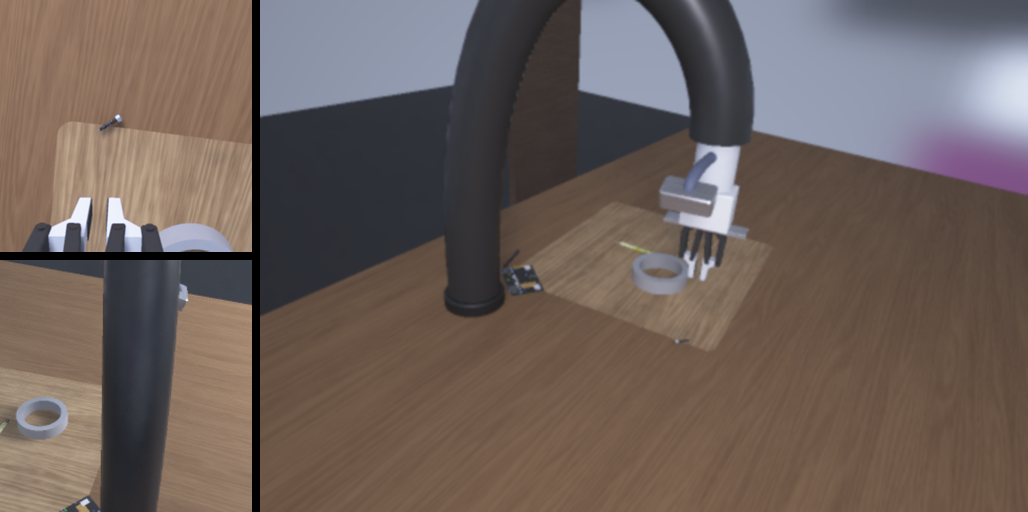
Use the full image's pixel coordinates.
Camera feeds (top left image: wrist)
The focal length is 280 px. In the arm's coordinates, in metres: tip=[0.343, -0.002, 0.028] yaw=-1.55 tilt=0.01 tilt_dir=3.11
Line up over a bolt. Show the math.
Bolt: at (112, 122)
Going straight down, the gripper lands at: (107, 142)
Gap right in the picture ~ 0.004 m
Gap up in the picture ~ 0.021 m
Picture right, in the arm's axes = (cos(yaw), sin(yaw)) = (cos(-1.55), sin(-1.55)) = (0.021, -1.000)
Picture up, in the arm's axes = (-sin(yaw), cos(yaw)) = (1.000, 0.021)
Move = gap right * picture right + gap up * picture up = 0.004 * (0.021, -1.000) + 0.021 * (1.000, 0.021) = (0.021, -0.004) m
New position = tip + move = (0.343, -0.002) + (0.021, -0.004) = (0.364, -0.006) m
Distance to move = sqrt(0.021**2 + (-0.004)**2) = 0.021 m
Lined up already (within 0.02 m)? 0.021 >= 0.02, so no
